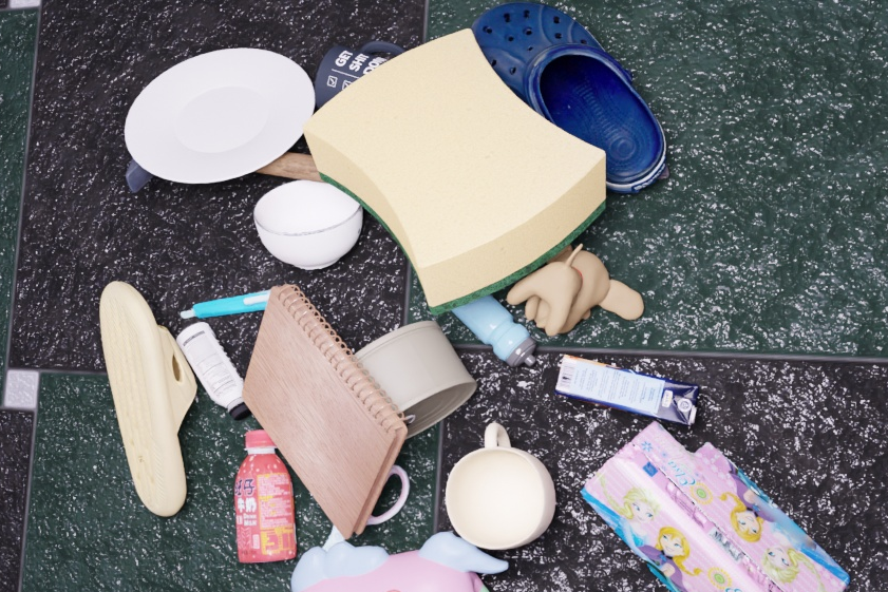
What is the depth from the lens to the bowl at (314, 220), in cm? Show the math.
Edge pixels: (254, 223), (362, 223)
Real span parallel to the image plane ≈ 11.4 cm
Span in pixels = 362 − 254 = 108 px
Focal length ≈ 970 px
Depth = focal length × real span / span in pixels = 970 × 11.4 / 108 = 102.4 cm
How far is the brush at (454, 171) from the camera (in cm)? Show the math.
Edge pixels: (381, 64), (543, 262)
Real span parallel to the image plane ≈ 24.2 cm
Span in pixels = √((543 − 381)² + (262 − 64)²) = 256 px
Depth = focal length × real span / span in pixels = 970 × 24.2 / 256 = 91.7 cm
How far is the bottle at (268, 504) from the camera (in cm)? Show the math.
Edge pixels: (260, 430), (267, 562)
Real span parallel to the image plane ≈ 14.1 cm
Span in pixels = √((267 − 260)² + (562 − 430)²) = 132 px
Depth = focal length × real span / span in pixels = 970 × 14.1 / 132 = 103.6 cm
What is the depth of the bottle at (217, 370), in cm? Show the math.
Edge pixels: (187, 326), (243, 418)
Real span parallel to the image plane ≈ 11.9 cm
Span in pixels = √((243 − 187)² + (418 − 326)²) = 108 px
Depth = focal length × real span / span in pixels = 970 × 11.9 / 108 = 106.9 cm
